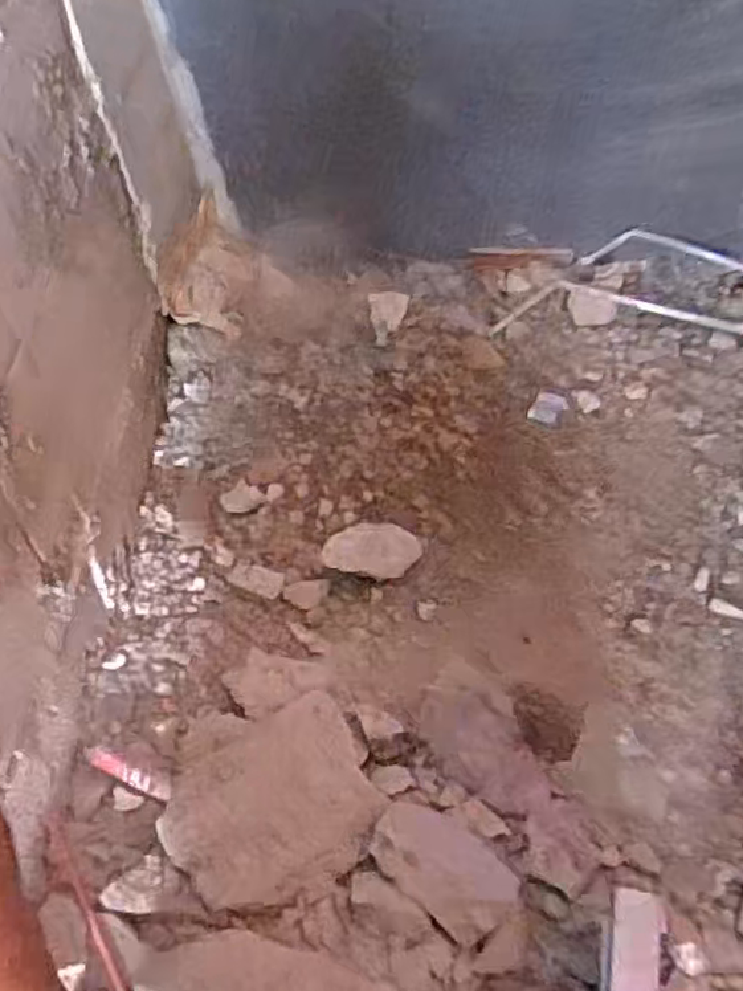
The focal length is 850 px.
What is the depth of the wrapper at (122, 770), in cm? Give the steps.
Edge pixels: (84, 752), (170, 794)
True size ≈ 9.5 cm
Size in the image = √((170 - 84)² + (794 - 752)²) = 96 px
Depth = focal length × true size / size in the image = 850 × 9.5 / 96 = 84.1 cm
